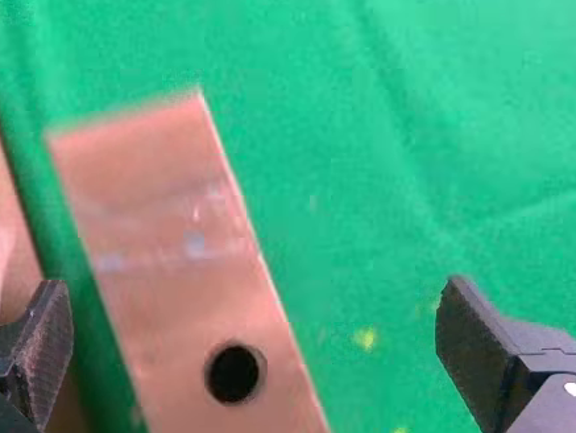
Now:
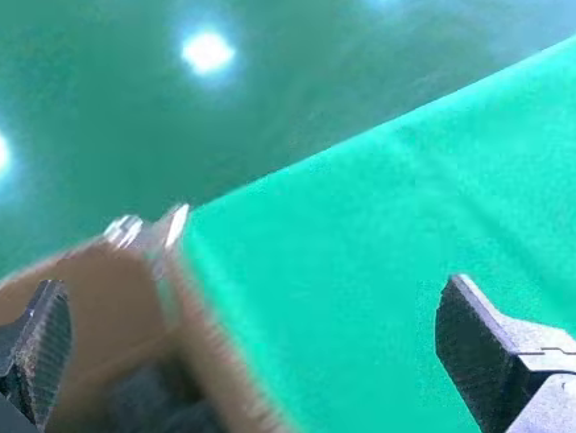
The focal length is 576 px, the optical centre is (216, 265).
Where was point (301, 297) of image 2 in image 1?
[131, 53]
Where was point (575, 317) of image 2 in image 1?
[417, 147]
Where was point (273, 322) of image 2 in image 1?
[92, 74]
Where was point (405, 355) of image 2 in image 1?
[227, 145]
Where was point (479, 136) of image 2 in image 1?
out of view
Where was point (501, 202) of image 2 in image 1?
out of view
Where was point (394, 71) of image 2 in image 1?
out of view
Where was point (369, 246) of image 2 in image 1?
[227, 12]
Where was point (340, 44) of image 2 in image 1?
out of view
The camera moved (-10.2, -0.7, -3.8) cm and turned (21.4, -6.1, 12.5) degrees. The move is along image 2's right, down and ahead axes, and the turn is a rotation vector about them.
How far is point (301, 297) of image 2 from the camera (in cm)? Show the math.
Match in image 1: (131, 53)
Lens distortion: small
Without the rotation = (131, 53) rotated by (-21.4, 6.1, -12.5) degrees = (178, 292)
Shift in x = 178 - 301 = -123 px
Pixels from centre = 178 - 216 = -38 px
Depth = (focal length * move right - pixels from centre * move ahead) / shift = (576 * (-10.2) - (-38) * (-3.8)) / (-123) = (-5875.2 - 144.4) / (-123) = -6019.6 / (-123) = 48.9 cm
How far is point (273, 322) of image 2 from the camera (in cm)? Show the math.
Match in image 1: (92, 74)
Lens distortion: small
Without the rotation = (92, 74) rotated by (-21.4, 6.1, -12.5) degrees = (146, 318)
Shift in x = 146 - 273 = -127 px
Pixels from centre = 146 - 216 = -70 px
Depth = (focal length * move right - pixels from centre * move ahead) / shift = (576 * (-10.2) - (-70) * (-3.8)) / (-127) = (-5875.2 - 266) / (-127) = -6141.2 / (-127) = 48.4 cm
